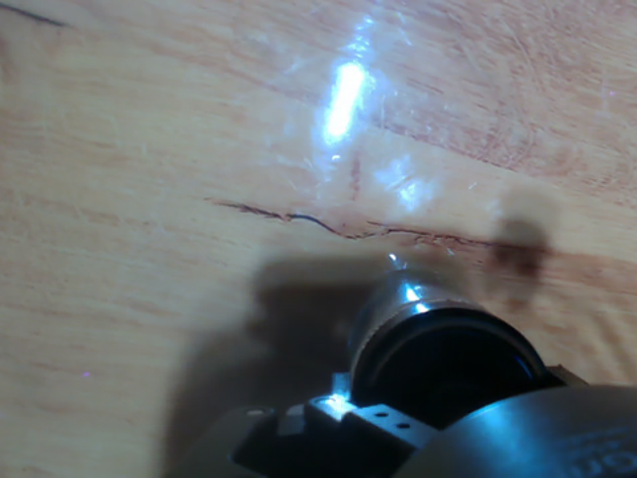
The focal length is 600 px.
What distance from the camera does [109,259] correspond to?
29.8cm

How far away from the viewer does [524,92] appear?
0.287 meters

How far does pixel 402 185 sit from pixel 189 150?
0.344 ft

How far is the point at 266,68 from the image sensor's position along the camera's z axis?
0.945ft

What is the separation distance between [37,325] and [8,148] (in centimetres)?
8.7

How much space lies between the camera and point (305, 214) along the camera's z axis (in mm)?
295

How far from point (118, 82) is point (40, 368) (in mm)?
145

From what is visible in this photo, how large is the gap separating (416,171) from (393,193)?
15mm

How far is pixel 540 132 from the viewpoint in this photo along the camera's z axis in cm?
28.9

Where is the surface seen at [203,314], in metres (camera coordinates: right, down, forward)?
(-0.057, 0.037, 0.301)

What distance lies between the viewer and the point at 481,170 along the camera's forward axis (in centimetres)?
29.2

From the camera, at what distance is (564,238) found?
0.294 meters

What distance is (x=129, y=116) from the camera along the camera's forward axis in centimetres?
29.1

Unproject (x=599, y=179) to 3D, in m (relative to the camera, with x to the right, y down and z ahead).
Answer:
(0.138, -0.029, 0.291)
